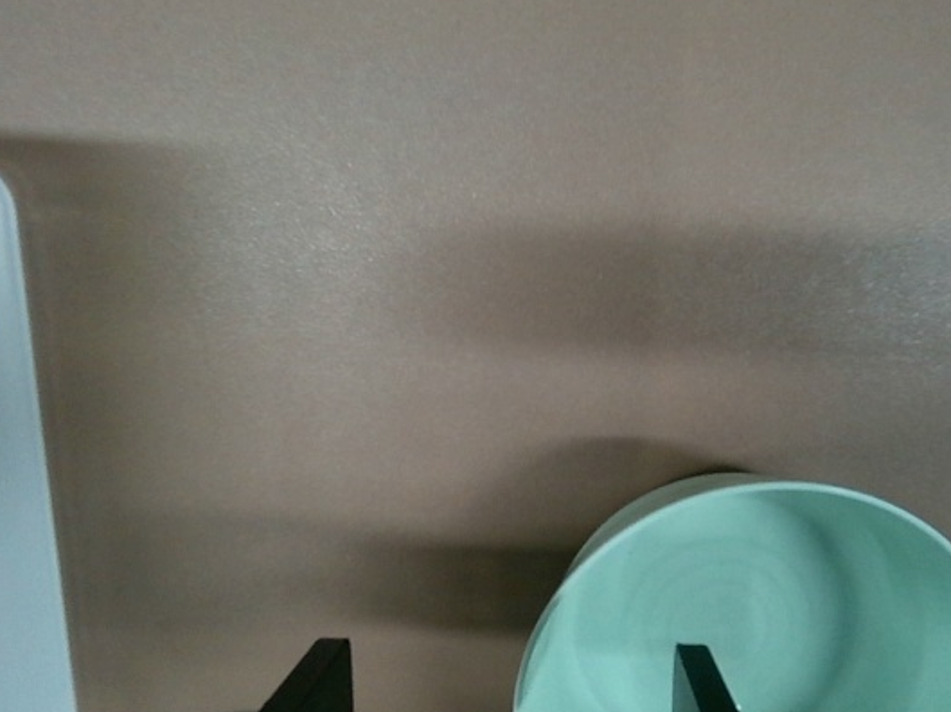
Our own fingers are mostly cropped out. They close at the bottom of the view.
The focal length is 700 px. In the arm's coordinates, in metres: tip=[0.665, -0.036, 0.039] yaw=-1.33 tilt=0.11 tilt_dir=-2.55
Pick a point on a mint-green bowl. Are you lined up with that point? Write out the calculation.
Mint-green bowl: pixel (851, 628)
Spot straight below the gripper: (512, 687)
Error right in the picture ~ 0.100 m
Error up in the picture ~ -0.006 m, ignoring height (the point only appears above the landing spot because of the viewpoint)
Picture right, in the arm's axes = (cos(yaw), sin(yaw)) = (cos(-1.33), sin(-1.33)) = (0.238, -0.971)
Picture up, in the arm's axes = (-sin(yaw), cos(yaw)) = (0.971, 0.238)
Move = error right * picture right + error up * picture up = 0.100 * (0.238, -0.971) + (-0.006) * (0.971, 0.238) = (0.018, -0.099) m
New position = tip + move = (0.665, -0.036) + (0.018, -0.099) = (0.683, -0.135) m
Length of the move = sqrt(0.018**2 + (-0.099)**2) = 0.101 m
Lined up (within 0.02 m)? 0.101 >= 0.02, so no
